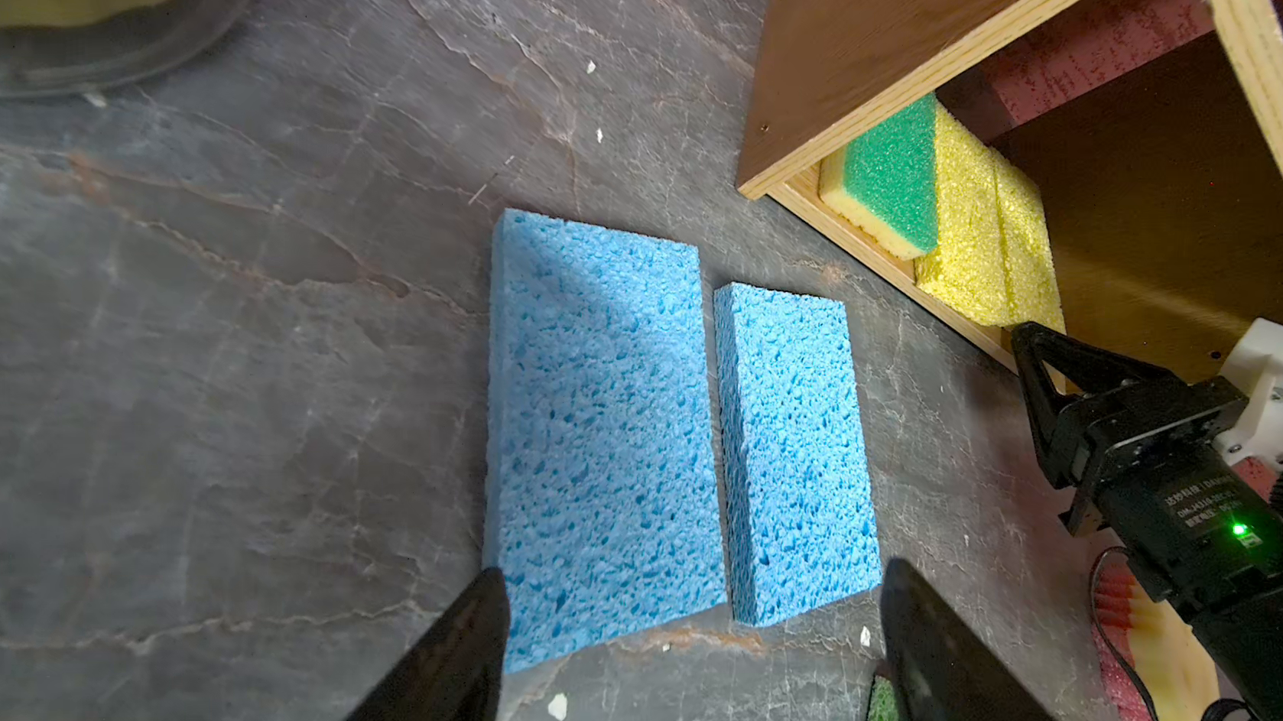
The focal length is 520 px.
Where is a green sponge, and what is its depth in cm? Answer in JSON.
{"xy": [877, 183], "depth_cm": 25.0}
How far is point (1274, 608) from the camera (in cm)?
20.2
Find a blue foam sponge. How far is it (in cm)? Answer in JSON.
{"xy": [602, 543], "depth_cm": 15.4}
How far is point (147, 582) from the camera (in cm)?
11.0
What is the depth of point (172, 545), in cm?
11.3
